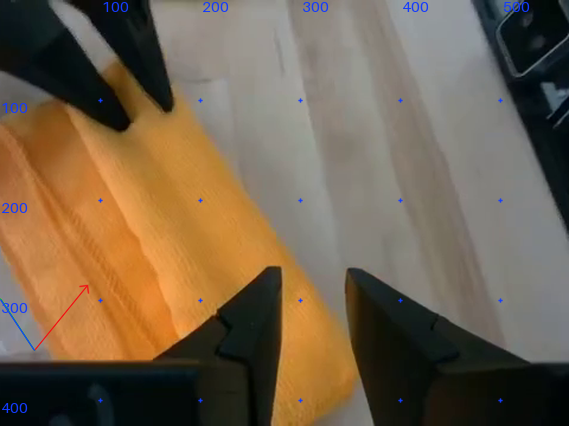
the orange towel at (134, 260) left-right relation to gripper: left
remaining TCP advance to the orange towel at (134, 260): 7 centimeters
